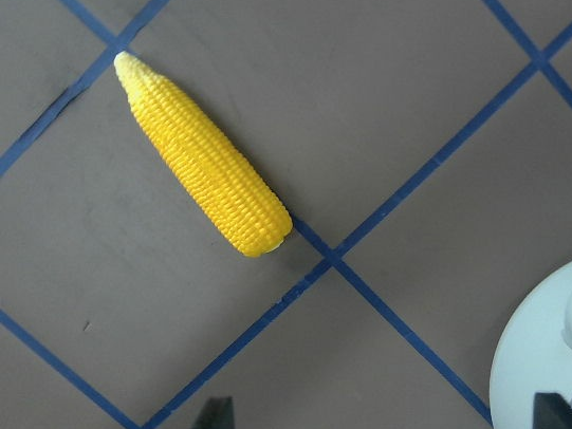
The end effector reaches the corn at (215, 173) with its fingertips after moving 4 in to the left, 3 in up and 8 in forward.
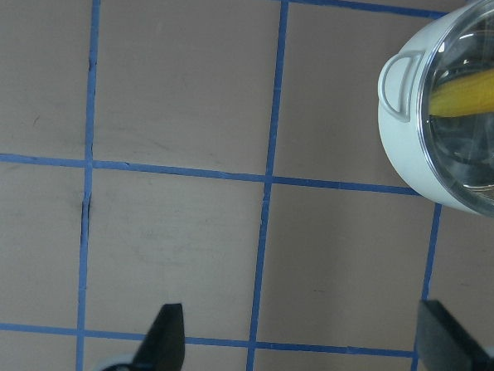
The end effector reaches the lid at (476, 138) with its fingertips after moving 10 in to the right, 3 in up and 13 in forward.
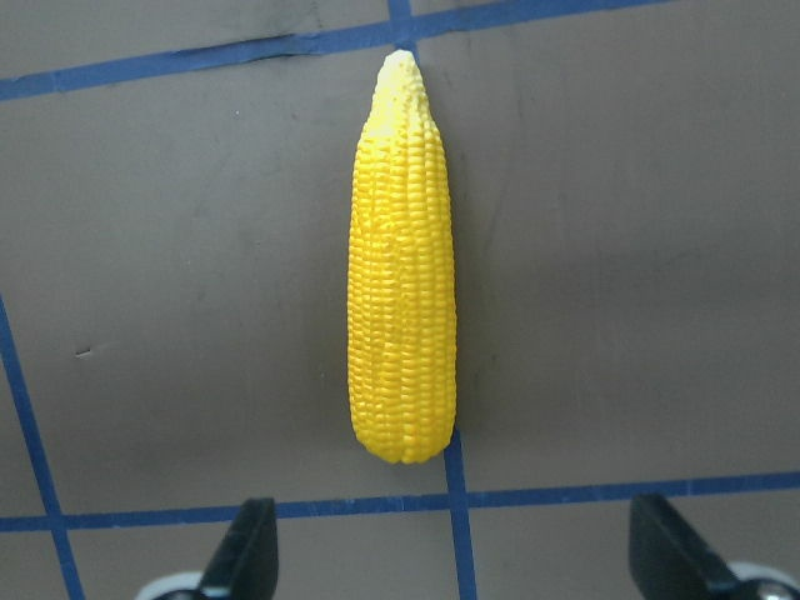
The end effector reaches the corn at (401, 280) with its fingertips after moving 1 in to the left, 2 in up and 4 in forward.
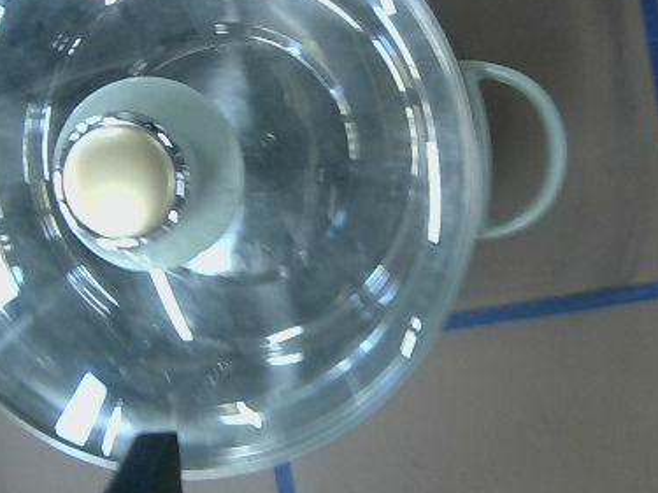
The end effector reaches the lid at (185, 186) with its fingertips after moving 3 in to the left, 1 in up and 5 in forward.
